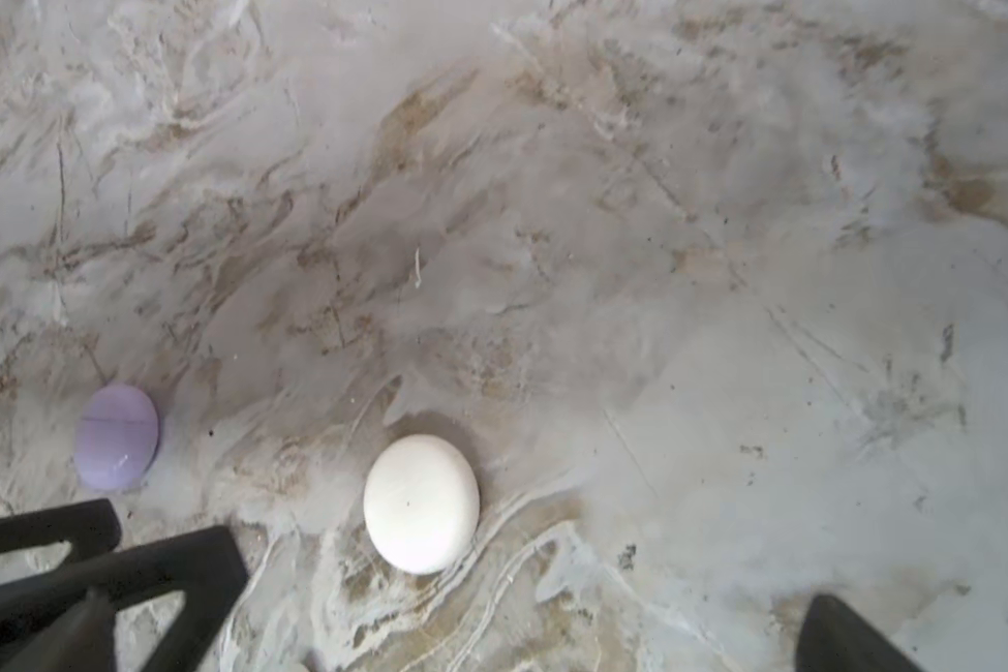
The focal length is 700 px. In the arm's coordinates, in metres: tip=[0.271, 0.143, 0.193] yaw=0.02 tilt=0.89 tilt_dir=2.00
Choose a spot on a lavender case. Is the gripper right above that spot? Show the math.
Lavender case: at (118, 437)
Where the gripper would land: (676, 546)
Error right in the picture ≈ -0.267 m
Error up in the picture ≈ 0.043 m
Picture right, in the arm's axes = (cos(yaw), sin(yaw)) = (cos(0.02), sin(0.02)) = (1.000, 0.020)
Picture up, in the arm's axes = (-sin(yaw), cos(yaw)) = (-0.020, 1.000)
Move = error right * picture right + error up * picture up = -0.267 * (1.000, 0.020) + 0.043 * (-0.020, 1.000) = (-0.268, 0.038) m
Target = tip + move = (0.271, 0.143) + (-0.268, 0.038) = (0.003, 0.181) m
Distance to move = sqrt((-0.268)^2 + 0.038^2) = 0.271 m
Lined up (within 0.02 m)? 0.271 >= 0.02, so no
